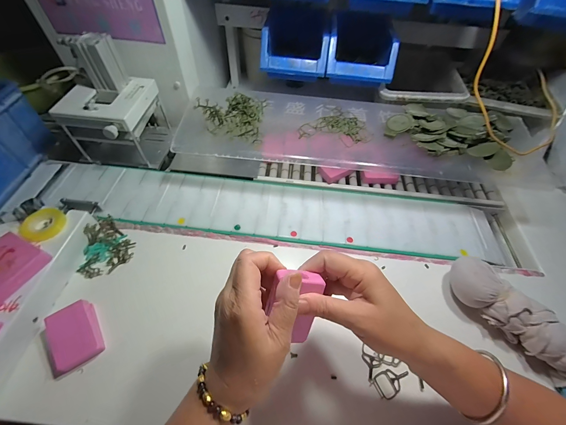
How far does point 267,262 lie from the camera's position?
0.226 metres

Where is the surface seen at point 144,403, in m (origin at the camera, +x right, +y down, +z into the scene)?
(-0.163, 0.224, 0.299)

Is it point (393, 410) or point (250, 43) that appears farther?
point (250, 43)

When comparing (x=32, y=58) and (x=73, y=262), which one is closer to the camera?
(x=73, y=262)

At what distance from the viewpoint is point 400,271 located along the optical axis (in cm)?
41.6

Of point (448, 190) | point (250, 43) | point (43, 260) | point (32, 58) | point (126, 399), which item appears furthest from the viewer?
point (32, 58)

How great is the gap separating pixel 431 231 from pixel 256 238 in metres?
0.308

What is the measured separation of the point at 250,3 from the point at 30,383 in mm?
728

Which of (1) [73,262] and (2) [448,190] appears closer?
(1) [73,262]

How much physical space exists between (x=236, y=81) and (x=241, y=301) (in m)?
0.659

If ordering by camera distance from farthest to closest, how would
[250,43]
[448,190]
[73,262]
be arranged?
[250,43], [448,190], [73,262]

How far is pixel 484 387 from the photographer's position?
0.215 meters

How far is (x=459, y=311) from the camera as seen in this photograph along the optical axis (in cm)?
37.8

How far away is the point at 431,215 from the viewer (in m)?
0.468

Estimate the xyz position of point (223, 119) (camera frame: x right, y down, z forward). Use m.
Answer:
(-0.102, -0.160, 0.440)

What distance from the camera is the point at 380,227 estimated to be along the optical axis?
444mm

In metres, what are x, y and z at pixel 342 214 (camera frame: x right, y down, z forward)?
(0.106, 0.004, 0.456)

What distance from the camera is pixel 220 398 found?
0.664ft

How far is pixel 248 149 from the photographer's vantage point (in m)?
0.416

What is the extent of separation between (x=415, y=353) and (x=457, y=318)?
0.229m

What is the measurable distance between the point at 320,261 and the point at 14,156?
23.20 inches

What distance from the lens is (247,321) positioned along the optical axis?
7.74 inches

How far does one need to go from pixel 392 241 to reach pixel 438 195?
168mm
